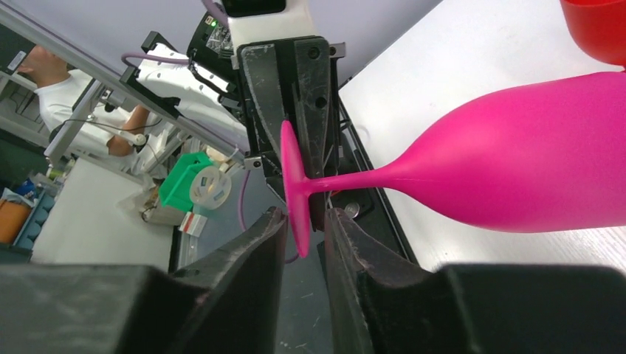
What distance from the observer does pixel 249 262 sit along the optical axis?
0.082 m

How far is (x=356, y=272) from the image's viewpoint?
7.4 centimetres

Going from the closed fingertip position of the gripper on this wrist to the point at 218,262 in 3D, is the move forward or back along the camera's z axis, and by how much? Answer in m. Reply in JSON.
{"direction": "back", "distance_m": 0.067}

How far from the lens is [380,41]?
71.6cm

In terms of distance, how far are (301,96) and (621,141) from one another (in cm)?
15.9

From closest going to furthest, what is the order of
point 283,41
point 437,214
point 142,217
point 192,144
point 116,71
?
1. point 283,41
2. point 437,214
3. point 116,71
4. point 192,144
5. point 142,217

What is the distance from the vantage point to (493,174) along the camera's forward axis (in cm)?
14.3

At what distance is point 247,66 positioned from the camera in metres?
0.204

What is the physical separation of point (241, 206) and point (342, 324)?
69.4cm

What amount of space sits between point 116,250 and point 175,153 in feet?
4.380

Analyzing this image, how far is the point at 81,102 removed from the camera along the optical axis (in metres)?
0.765

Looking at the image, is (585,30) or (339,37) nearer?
(585,30)

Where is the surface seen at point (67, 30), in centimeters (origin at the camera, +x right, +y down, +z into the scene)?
(-45.5, -27.2, 59.0)

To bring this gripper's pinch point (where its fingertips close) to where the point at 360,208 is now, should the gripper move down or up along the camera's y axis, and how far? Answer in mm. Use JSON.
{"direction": "down", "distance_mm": 35}

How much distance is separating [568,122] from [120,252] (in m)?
2.628

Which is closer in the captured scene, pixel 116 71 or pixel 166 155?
pixel 116 71

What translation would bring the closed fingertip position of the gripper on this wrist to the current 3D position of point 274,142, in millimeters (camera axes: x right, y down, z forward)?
(-20, -39, 53)

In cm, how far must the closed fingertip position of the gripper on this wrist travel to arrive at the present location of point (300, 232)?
1.2

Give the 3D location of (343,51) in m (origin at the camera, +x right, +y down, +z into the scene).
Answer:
(0.024, -0.089, 0.228)

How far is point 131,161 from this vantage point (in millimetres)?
1415

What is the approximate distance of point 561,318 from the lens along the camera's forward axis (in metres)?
0.031

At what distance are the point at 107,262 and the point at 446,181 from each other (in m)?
2.517

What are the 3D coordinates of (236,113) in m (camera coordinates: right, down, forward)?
(-0.088, -0.073, 0.377)

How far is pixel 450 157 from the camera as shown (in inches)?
5.95

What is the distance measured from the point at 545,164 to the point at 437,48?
511mm

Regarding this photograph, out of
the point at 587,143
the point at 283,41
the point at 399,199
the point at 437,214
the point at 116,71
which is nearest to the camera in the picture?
the point at 587,143

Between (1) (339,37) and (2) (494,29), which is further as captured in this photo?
(1) (339,37)
